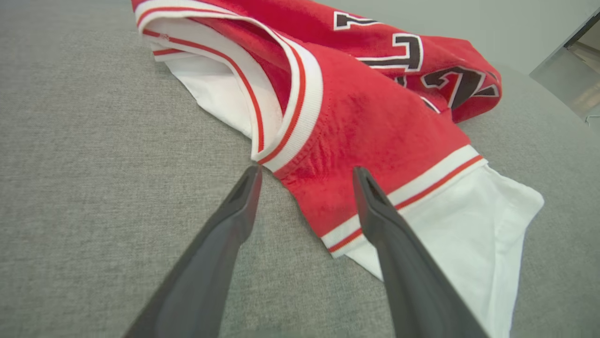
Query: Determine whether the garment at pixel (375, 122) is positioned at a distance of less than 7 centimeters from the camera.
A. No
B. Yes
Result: A
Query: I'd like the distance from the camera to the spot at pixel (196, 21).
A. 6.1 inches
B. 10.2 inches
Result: A
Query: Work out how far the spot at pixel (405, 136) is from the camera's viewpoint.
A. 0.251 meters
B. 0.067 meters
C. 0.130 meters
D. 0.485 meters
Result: C
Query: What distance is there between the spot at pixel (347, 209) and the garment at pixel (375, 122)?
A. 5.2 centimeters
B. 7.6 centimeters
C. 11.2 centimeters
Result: A
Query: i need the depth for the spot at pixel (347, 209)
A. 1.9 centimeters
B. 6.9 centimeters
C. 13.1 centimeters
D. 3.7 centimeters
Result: C
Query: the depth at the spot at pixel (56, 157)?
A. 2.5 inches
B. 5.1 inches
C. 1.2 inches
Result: B
